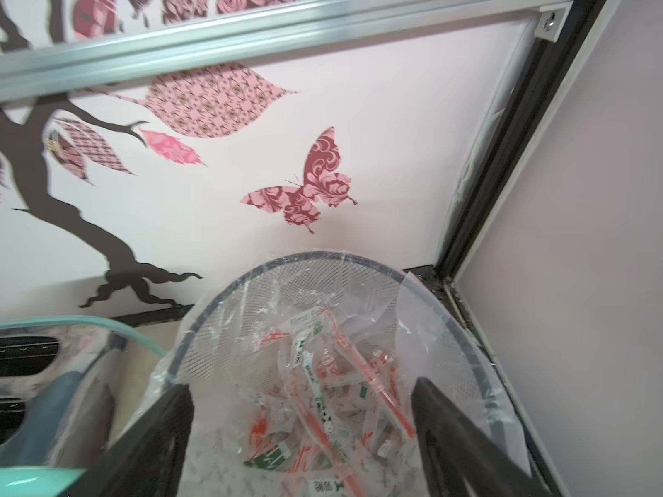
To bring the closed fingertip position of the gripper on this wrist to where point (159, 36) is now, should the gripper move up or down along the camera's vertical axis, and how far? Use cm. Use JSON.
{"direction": "up", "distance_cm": 22.8}

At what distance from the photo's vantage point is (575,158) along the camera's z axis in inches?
13.44

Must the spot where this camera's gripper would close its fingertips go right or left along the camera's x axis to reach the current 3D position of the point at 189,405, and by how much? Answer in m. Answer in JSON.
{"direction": "left", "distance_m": 0.039}

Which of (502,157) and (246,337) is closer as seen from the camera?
(246,337)

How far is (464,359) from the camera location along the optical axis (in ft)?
0.719

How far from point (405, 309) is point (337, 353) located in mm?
113

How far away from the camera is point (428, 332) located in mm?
245

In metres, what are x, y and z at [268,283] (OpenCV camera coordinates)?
(-0.063, 0.031, 0.269)

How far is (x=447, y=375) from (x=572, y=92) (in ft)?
1.052

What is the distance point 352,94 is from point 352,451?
14.54 inches

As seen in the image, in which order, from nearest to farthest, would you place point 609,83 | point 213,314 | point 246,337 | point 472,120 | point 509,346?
point 213,314
point 246,337
point 609,83
point 472,120
point 509,346

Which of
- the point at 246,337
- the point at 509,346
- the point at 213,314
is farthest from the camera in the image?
the point at 509,346

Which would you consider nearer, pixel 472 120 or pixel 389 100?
pixel 389 100

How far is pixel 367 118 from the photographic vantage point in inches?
14.60

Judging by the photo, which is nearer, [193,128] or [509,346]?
[193,128]

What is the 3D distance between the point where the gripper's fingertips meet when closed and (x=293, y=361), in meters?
0.245

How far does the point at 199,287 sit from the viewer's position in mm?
543

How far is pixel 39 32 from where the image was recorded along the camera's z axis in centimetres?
22.2

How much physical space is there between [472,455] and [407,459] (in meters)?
0.244

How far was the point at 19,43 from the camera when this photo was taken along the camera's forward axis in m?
0.223

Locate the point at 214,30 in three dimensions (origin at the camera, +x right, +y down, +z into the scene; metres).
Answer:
(-0.108, -0.187, 0.238)

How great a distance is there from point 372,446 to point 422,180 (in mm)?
355

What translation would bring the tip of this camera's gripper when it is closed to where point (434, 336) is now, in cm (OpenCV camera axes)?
(9.3, 1.9, 14.5)

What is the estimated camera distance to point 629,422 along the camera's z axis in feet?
1.094

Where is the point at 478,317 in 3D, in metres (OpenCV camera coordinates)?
(0.273, 0.119, 0.565)

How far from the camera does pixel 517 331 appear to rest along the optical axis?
0.471 metres

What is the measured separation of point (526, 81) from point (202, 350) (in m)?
0.445
